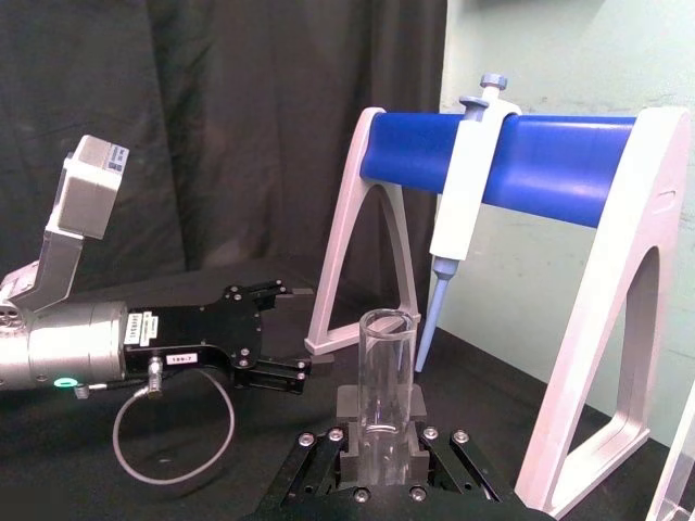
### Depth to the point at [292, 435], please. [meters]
Around 0.384 meters.

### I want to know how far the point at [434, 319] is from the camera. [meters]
Around 0.349 meters.

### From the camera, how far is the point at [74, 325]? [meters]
Around 0.285 meters.

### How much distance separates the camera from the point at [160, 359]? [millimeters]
Around 302 millimeters.

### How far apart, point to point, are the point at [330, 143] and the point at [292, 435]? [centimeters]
Around 54.9 centimeters.

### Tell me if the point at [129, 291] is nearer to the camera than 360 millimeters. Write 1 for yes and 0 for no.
0

